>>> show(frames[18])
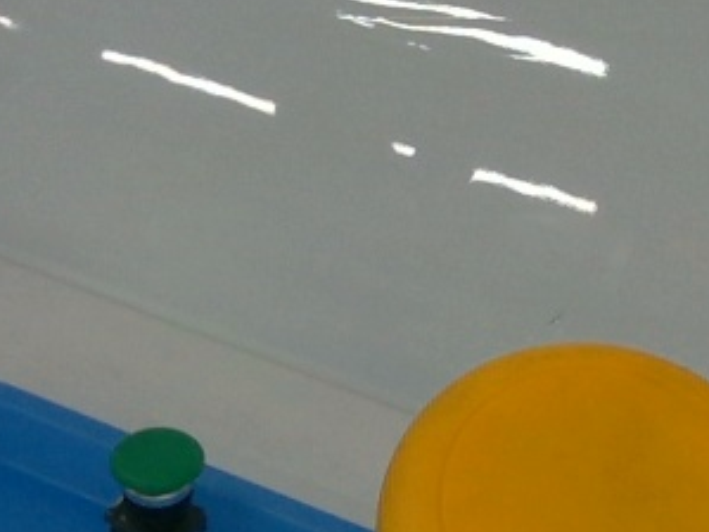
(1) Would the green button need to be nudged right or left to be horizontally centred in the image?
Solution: right
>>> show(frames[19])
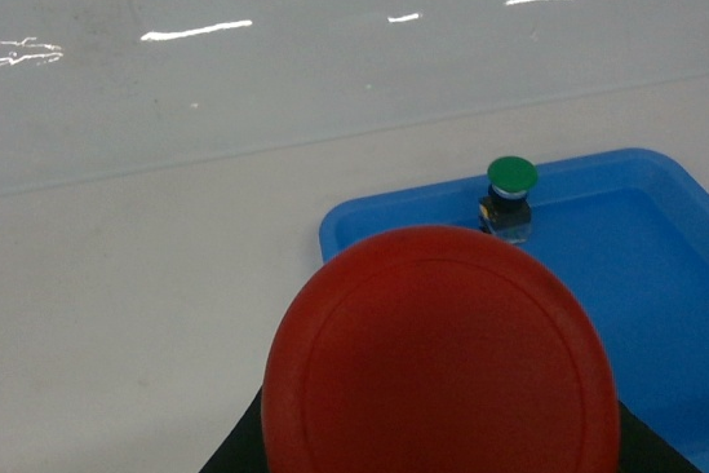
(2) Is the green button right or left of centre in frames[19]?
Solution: right
